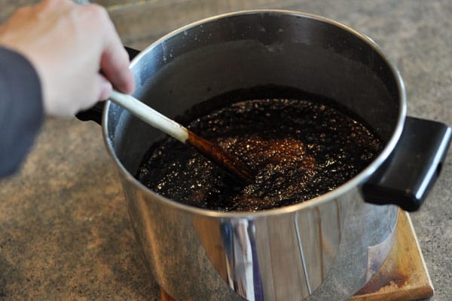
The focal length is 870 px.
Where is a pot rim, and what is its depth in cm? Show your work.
Pixel: (296, 206)
Edge pixels: (108, 149), (404, 109)
Size in pixels = sqrt((404 - 108)^2 + (149 - 109)^2) = 299 px
Real size: about 23.0 cm
Depth = focal length * real size / size in pixels = 870 * 23.0 / 299 = 66.9 cm
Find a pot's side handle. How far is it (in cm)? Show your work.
Pixel: (410, 165)
Edge pixels: (382, 204), (441, 123)
Size in pixels = sqrt((441 - 382)^2 + (204 - 123)^2) = 100 px
Real size: about 8.0 cm
Depth = focal length * real size / size in pixels = 870 * 8.0 / 100 = 69.6 cm
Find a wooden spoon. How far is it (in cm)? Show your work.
Pixel: (186, 137)
Edge pixels: (112, 92), (254, 176)
Size in pixels = sqrt((254 - 112)^2 + (176 - 92)^2) = 165 px
Real size: about 15.3 cm
Depth = focal length * real size / size in pixels = 870 * 15.3 / 165 = 80.7 cm
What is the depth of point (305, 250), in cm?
70.4
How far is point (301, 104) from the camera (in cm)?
93.2
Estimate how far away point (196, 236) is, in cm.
69.7
